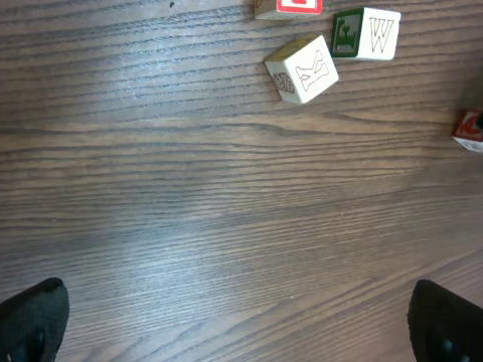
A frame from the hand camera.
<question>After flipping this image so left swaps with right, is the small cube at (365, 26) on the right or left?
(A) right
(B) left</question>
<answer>(B)</answer>
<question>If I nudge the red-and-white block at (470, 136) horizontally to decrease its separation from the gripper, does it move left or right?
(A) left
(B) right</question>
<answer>(A)</answer>
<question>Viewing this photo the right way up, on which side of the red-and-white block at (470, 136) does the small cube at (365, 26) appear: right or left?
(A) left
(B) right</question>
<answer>(A)</answer>
